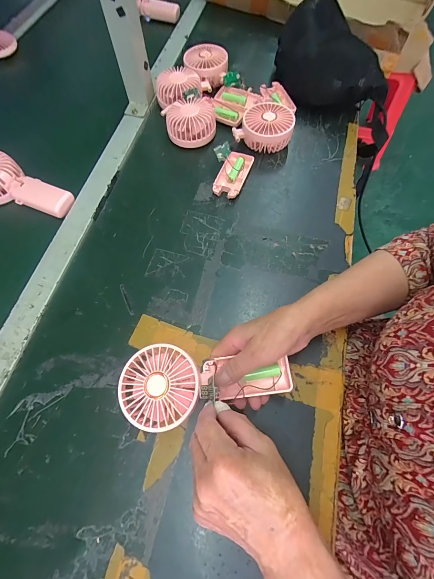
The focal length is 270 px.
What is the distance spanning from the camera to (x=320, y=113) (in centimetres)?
52.9

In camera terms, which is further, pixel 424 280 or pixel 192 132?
pixel 192 132

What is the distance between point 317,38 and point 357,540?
788 mm

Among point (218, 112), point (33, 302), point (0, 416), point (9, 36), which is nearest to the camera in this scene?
point (0, 416)

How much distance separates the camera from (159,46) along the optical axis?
29.83 inches

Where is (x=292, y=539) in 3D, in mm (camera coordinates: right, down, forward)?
(52, 175, 189)

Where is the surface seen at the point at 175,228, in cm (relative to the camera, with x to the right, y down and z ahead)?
(-6.7, -9.7, 43.3)

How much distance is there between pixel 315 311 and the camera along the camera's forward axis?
282 mm

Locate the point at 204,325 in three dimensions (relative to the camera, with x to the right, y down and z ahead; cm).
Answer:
(-1.7, 4.8, 36.8)

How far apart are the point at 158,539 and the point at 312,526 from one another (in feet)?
0.565

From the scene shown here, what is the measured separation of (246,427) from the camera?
24.2 centimetres

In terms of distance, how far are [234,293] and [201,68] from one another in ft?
1.554

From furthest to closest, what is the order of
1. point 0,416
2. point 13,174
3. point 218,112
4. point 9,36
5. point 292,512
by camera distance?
point 9,36 > point 218,112 > point 13,174 > point 0,416 > point 292,512

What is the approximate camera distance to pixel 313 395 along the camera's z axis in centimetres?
32.6

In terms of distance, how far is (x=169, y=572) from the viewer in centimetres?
26.5

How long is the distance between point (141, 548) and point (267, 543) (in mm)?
162

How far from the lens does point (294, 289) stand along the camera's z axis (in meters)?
0.384

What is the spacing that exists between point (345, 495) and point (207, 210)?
41.9 cm

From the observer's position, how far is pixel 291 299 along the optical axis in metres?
0.379

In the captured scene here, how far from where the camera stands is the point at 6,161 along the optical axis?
0.455 meters

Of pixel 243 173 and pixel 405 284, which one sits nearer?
pixel 405 284

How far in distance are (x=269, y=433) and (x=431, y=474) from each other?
0.512 feet

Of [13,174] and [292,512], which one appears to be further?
[13,174]
